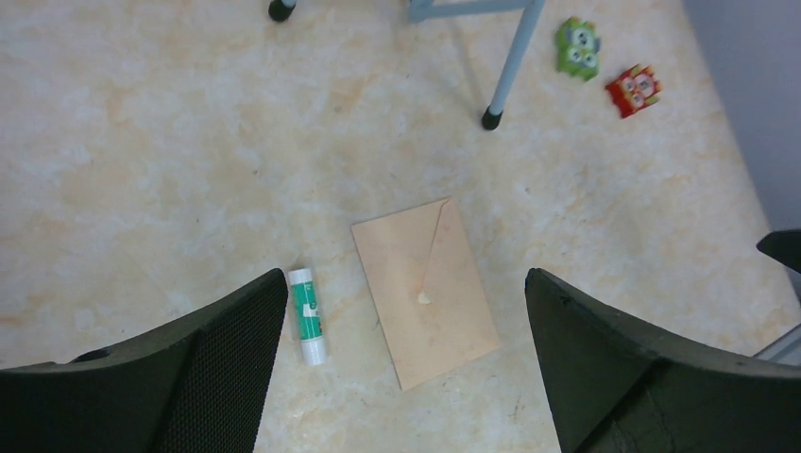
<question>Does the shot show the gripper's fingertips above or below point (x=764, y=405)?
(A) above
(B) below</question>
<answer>A</answer>
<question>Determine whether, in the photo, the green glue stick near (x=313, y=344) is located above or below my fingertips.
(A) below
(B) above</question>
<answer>A</answer>
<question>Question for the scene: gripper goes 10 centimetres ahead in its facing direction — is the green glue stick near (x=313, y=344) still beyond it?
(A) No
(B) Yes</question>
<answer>A</answer>
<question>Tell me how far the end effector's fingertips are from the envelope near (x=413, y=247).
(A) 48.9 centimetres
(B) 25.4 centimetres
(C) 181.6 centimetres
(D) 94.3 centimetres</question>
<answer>B</answer>
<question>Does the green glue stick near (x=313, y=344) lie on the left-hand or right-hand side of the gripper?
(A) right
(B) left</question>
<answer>B</answer>
